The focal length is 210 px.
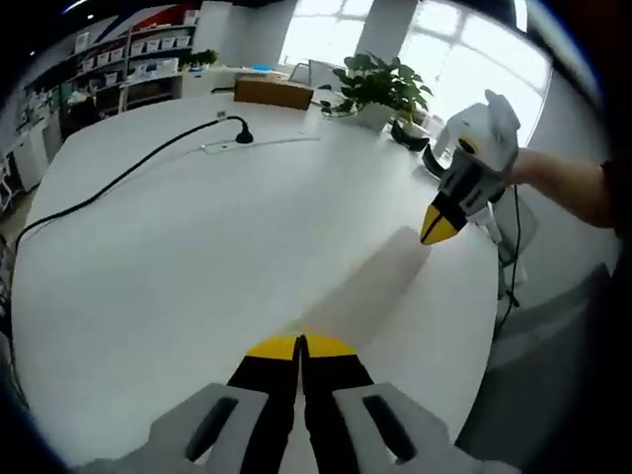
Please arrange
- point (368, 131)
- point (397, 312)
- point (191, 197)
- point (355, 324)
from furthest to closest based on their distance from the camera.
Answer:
point (368, 131) → point (191, 197) → point (397, 312) → point (355, 324)

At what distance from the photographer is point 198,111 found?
0.50 metres

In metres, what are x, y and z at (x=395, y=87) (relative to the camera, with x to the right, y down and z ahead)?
(0.354, -0.625, 0.637)

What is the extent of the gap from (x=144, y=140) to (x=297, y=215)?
41.4 cm

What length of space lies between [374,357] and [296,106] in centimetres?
81.0

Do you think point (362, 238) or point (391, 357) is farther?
point (362, 238)

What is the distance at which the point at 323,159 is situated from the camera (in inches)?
16.20

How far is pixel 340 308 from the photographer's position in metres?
0.20

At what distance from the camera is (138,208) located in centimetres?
21.0

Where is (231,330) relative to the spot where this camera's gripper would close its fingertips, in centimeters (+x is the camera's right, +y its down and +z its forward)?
(-6.4, 2.7, 3.3)

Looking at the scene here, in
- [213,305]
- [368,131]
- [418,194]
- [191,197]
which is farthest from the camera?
[368,131]

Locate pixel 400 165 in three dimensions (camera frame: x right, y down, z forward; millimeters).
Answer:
(260, -212, 533)

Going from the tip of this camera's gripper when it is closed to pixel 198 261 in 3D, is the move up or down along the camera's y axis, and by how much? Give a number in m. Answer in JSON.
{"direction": "up", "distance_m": 0.028}

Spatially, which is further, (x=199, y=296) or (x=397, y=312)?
(x=397, y=312)

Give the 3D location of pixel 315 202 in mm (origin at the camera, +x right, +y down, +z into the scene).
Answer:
(9, -53, 302)

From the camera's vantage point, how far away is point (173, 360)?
0.12 m

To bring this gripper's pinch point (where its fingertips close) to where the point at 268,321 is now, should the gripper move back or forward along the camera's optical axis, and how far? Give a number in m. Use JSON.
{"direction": "forward", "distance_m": 0.048}

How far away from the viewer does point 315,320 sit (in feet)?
0.60

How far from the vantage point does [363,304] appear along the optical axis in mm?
206

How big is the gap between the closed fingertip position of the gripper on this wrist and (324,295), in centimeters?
8.2

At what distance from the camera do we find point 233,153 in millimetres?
347

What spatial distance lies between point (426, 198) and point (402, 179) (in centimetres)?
7.7

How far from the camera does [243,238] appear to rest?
22.7 cm

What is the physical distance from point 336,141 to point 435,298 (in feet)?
1.48

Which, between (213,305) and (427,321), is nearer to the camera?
(213,305)

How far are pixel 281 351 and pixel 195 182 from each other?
27.6 centimetres

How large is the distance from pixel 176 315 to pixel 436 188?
0.65 meters
